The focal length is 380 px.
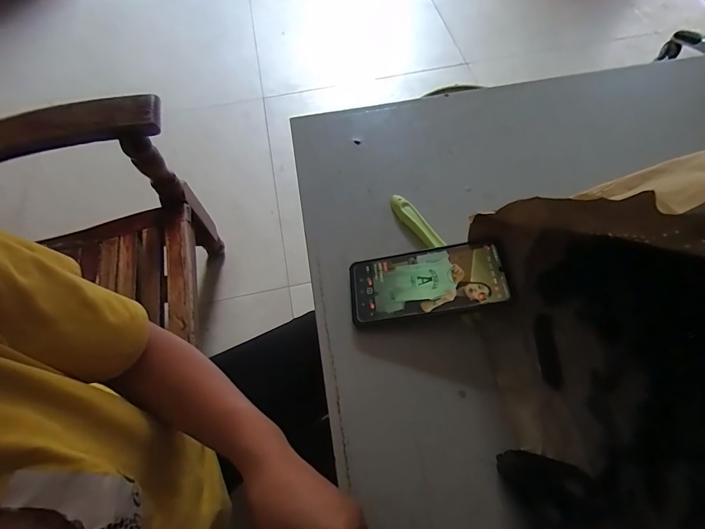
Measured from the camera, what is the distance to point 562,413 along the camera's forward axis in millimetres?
374

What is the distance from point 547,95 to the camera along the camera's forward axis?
1.791 ft

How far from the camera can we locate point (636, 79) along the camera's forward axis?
1.821ft

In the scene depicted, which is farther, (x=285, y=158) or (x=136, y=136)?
(x=285, y=158)

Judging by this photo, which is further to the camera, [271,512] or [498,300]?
[498,300]

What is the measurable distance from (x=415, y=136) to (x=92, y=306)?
44.9 cm

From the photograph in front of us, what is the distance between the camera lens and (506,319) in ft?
1.333

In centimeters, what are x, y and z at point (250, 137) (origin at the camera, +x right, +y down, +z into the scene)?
(-40.1, -50.1, 150.4)

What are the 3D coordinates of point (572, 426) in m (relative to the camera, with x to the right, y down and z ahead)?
(0.212, 0.156, 0.368)

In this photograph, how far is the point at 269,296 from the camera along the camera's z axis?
1.072m

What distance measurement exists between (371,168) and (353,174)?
0.027 meters

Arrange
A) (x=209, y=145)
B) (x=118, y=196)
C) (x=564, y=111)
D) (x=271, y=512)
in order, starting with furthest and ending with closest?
1. (x=209, y=145)
2. (x=118, y=196)
3. (x=564, y=111)
4. (x=271, y=512)

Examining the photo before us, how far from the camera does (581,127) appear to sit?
1.739ft

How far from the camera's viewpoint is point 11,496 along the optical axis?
8.16 inches

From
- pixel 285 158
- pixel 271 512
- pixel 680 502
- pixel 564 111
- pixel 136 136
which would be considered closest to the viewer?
pixel 271 512

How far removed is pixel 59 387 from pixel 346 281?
0.899 ft

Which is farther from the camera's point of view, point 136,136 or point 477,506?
point 136,136

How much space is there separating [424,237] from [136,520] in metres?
0.386

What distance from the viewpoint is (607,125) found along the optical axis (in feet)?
1.758

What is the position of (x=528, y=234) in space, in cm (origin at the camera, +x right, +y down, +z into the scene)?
(18.9, -3.3, 41.1)

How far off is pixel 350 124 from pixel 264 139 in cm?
102.8

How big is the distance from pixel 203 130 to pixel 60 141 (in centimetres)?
90.1

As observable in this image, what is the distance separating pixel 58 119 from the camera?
65.9 centimetres
